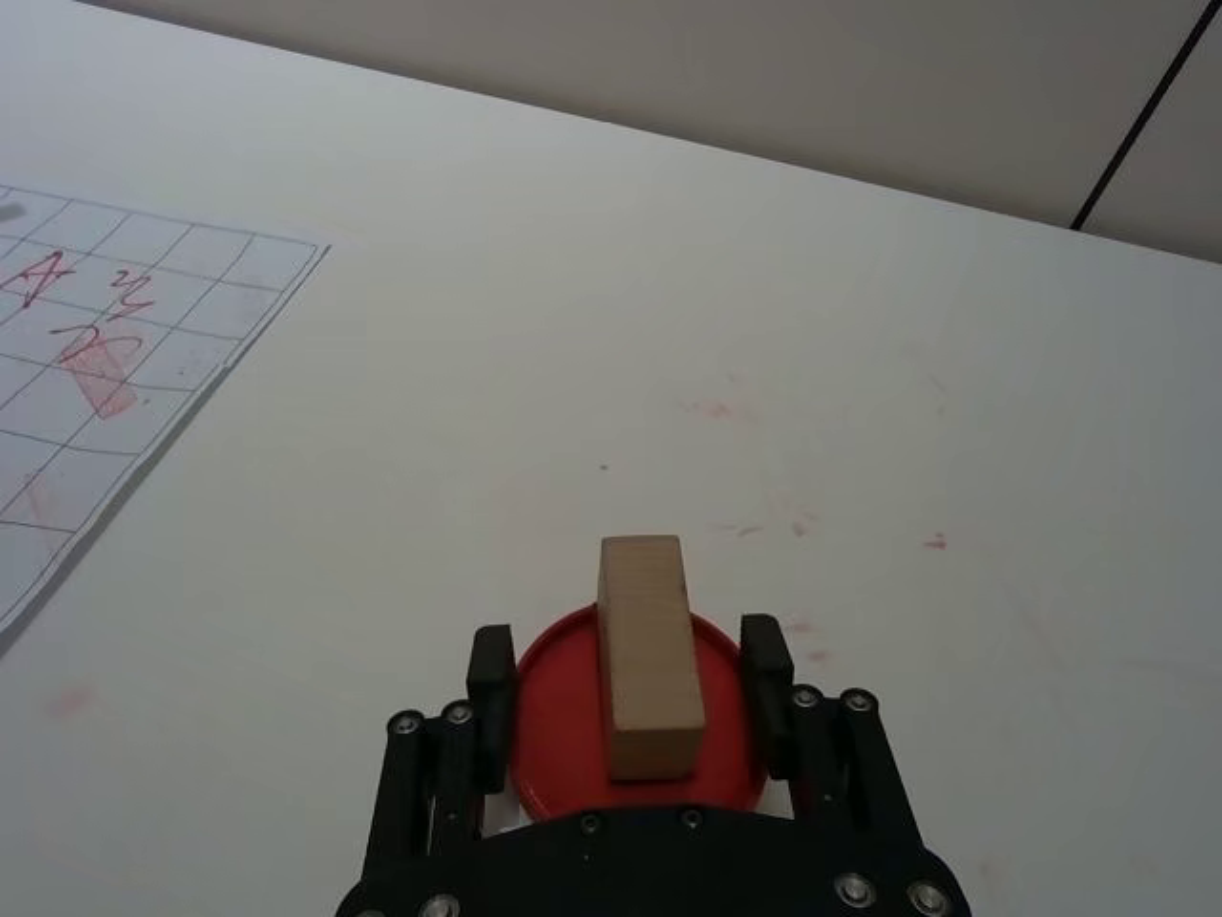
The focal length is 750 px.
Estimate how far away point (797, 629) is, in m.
0.213
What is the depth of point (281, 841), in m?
0.164
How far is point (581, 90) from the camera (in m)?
0.392
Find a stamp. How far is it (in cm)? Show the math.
Location: (648, 660)
Edge pixels: (640, 535), (659, 780)
Size in pixels = √((659 − 640)² + (780 − 535)²) = 246 px
True size ≈ 5.2 cm
Distance = focal length × true size ÷ size in pixels = 750 × 5.2 ÷ 246 = 15.9 cm
